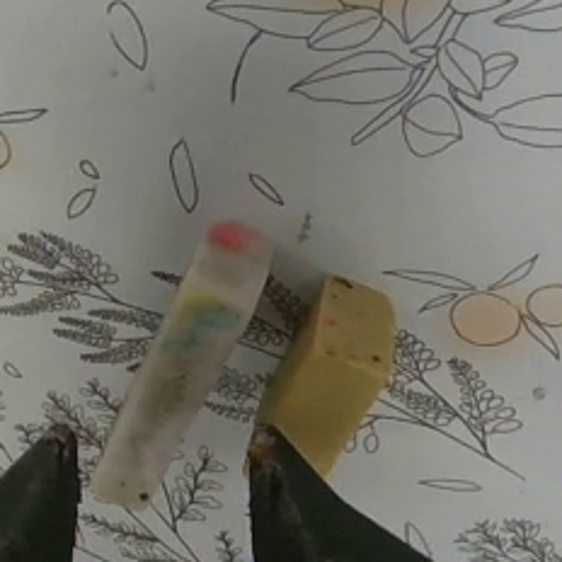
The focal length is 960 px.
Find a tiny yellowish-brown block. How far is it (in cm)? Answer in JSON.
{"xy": [333, 371], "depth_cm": 14.6}
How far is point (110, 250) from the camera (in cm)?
16.9
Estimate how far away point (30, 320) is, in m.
0.18
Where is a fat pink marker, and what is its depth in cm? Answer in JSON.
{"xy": [204, 323], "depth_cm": 14.8}
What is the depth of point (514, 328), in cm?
15.9
